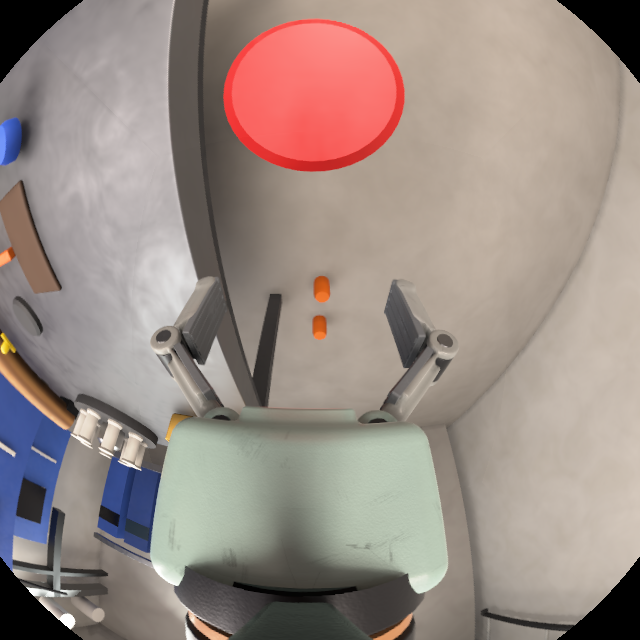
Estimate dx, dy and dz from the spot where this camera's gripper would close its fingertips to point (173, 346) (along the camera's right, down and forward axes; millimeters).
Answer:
(-53, 26, -48)

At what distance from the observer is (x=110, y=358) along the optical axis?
11.07 inches

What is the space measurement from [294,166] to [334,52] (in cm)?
5.0

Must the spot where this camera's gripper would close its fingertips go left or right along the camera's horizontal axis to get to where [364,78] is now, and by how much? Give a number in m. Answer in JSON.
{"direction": "right", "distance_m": 0.024}

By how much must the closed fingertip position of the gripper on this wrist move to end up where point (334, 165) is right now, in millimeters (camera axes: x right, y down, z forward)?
(14, -45, -55)

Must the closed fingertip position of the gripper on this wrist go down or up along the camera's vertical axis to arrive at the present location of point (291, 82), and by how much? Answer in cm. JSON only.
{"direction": "up", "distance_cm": 6.8}

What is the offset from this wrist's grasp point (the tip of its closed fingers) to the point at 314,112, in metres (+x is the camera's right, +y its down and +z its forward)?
(0.006, -0.059, -0.072)

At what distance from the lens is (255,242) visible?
0.92 meters

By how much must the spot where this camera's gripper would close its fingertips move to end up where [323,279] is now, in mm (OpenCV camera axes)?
(23, -158, 881)

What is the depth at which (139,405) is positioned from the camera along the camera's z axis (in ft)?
1.30

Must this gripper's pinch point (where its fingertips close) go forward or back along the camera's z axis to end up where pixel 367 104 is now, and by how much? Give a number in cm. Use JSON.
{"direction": "back", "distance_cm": 7.5}

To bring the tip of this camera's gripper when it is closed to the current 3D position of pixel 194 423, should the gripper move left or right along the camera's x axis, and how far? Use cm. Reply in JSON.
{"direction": "left", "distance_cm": 2.4}

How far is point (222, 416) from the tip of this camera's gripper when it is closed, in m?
0.09

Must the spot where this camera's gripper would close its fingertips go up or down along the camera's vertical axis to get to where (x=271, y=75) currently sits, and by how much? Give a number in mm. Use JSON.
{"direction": "up", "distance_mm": 71}

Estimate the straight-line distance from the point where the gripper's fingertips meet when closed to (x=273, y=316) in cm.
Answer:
86.6

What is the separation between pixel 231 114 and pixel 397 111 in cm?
6.3

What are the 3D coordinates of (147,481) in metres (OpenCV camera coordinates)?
(-1.508, 1.412, 1.370)

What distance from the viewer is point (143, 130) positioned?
10.0cm

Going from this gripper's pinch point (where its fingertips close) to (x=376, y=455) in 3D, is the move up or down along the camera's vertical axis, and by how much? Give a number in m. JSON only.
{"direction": "down", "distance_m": 0.047}

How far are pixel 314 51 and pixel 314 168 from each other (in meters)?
0.05
